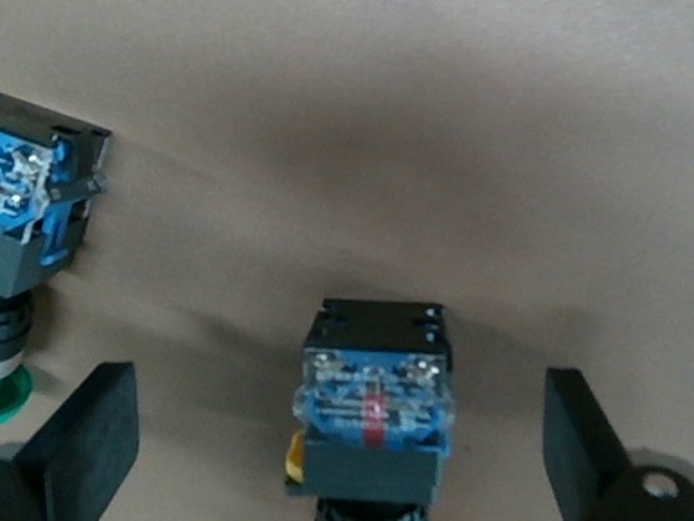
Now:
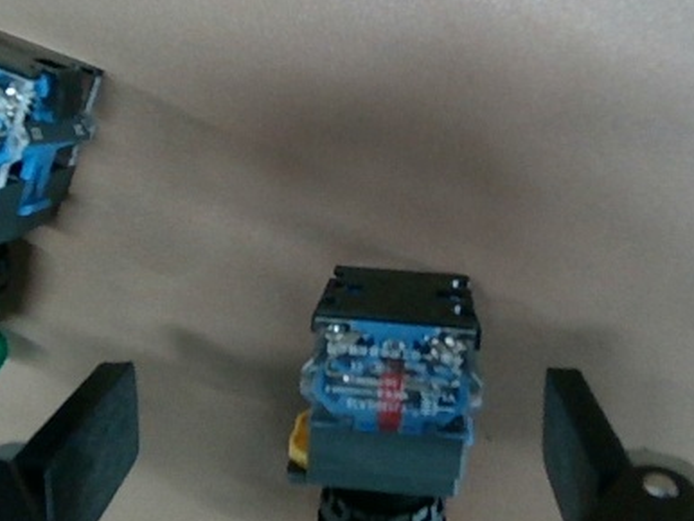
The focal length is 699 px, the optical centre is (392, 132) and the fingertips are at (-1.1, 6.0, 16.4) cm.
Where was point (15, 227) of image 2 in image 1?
[38, 275]
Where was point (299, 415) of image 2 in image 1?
[294, 435]
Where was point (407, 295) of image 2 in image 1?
[386, 324]
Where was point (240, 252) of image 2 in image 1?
[240, 285]
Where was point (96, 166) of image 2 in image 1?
[106, 215]
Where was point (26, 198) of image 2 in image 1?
[47, 249]
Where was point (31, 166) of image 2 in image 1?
[51, 221]
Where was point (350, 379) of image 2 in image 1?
[337, 401]
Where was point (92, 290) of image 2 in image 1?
[107, 325]
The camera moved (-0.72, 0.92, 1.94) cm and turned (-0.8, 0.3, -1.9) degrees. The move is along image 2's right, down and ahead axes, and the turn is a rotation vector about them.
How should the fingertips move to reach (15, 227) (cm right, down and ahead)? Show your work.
Match in image 1: (38, 275)
Lens distortion: small
Corrected for the turn = (38, 275) rotated by (0.8, -0.3, 1.9) degrees = (30, 253)
Shift in y = 253 − 227 = 26 px
Pixels from centre = 253 − 132 = 121 px
Depth = (focal length × move down − pixels from centre × move ahead) ÷ shift = (699 × 0.92 − 121 × 1.94) ÷ 26 = (643.08 − 234.74) ÷ 26 = 408.34 ÷ 26 = 15.7 cm
Right of the camera = (x − centre x) × depth ÷ focal length = (15 − 392) × 15.7 ÷ 699 = -8.5 cm
Down from the camera = (y − centre y) × depth ÷ focal length = (227 − 132) × 15.7 ÷ 699 = 2.1 cm
Offset = (right, down, depth) − fingertips = (-8.5, 2.1, 15.7) − (-1.1, 6.0, 16.4) = (-7.4, -3.9, -0.7) cm
Would the fingertips close on that exact spot? no
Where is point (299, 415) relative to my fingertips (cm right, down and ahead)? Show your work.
Match in image 1: (294, 435)
Lens distortion: small, but the shift is too small to rely on once the turn is undone
Depth by eye ≈ 15.8 cm
Right of the camera = (x − centre x) × depth ÷ focal length = (299 − 392) × 15.8 ÷ 699 = -2.1 cm
Down from the camera = (y − centre y) × depth ÷ focal length = (415 − 132) × 15.8 ÷ 699 = 6.4 cm
Offset = (right, down, depth) − fingertips = (-2.1, 6.4, 15.8) − (-1.1, 6.0, 16.4) = (-1.0, 0.4, -0.6) cm
Would the fingertips close on that exact spot? yes
